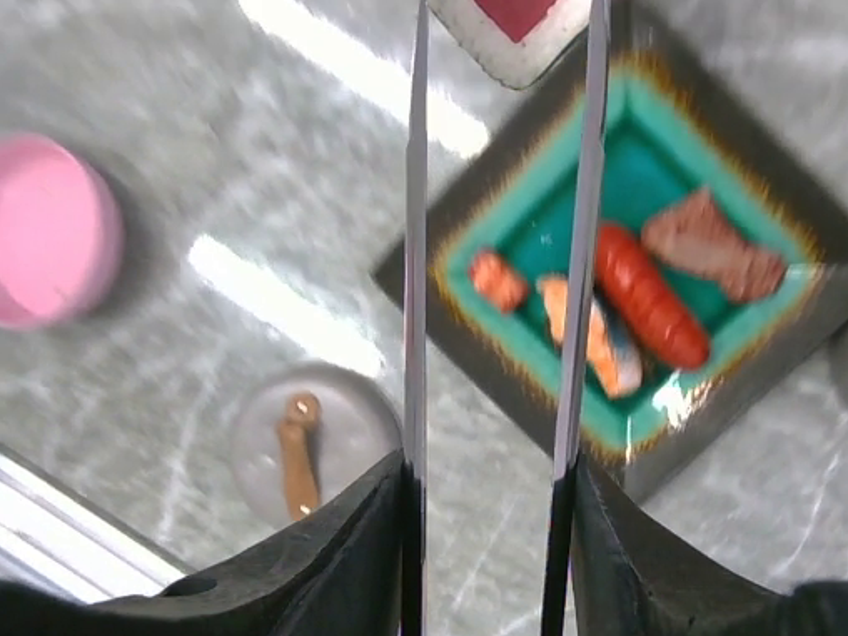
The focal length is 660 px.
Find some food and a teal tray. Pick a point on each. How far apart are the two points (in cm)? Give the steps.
Food: at (691, 236), depth ~ 35.9 cm
Teal tray: at (680, 136), depth ~ 35.5 cm
Difference in the image plane ~ 5.4 cm
Depth difference = 35.9 - 35.5 = 0.4 cm
Total distance = sqrt(difference in the image plane**2 + depth difference**2) = sqrt(5.4**2 + 0.4**2) = 5.4 cm
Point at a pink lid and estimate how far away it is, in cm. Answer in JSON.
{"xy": [42, 212], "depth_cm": 40.2}
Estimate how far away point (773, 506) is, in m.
0.399
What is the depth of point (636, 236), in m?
0.369
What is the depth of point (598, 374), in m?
0.381
